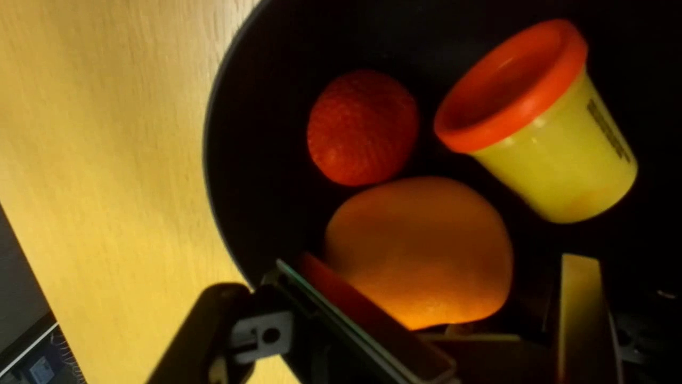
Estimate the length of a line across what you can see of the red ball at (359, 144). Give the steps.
Actual span ~ 4.5 cm
Edge pixels: (351, 186), (374, 71)
Apparent span = sqrt((374 - 351)**2 + (186 - 71)**2) = 117 px
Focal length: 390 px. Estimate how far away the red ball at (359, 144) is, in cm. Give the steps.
Depth = focal length * actual span / apparent span = 390 * 4.5 / 117 = 15.0 cm
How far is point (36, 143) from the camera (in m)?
0.250
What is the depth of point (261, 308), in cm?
11.0
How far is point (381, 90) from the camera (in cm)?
14.5
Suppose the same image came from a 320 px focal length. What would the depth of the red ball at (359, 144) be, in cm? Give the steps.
Depth = focal length * actual span / apparent span = 320 * 4.5 / 117 = 12.3 cm
